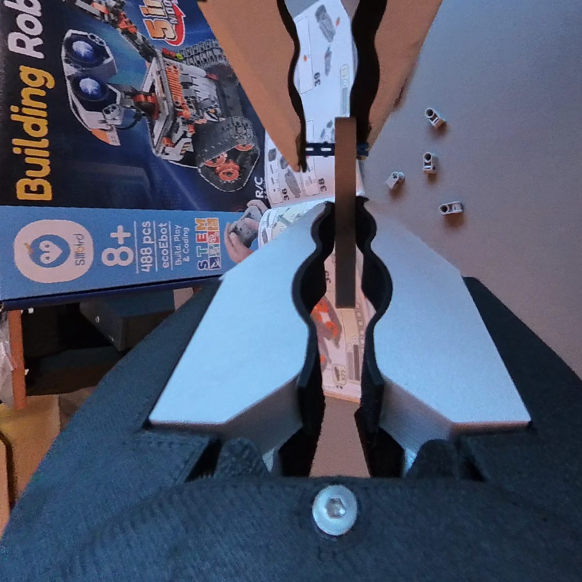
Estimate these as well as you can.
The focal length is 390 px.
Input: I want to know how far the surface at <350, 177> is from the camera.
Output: about 0.133 meters
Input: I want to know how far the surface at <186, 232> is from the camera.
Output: about 0.349 meters
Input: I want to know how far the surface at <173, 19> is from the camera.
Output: about 0.326 meters
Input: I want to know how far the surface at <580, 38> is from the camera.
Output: about 0.184 meters
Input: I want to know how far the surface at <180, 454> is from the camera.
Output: about 0.068 meters
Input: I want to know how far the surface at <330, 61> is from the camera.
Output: about 0.324 meters
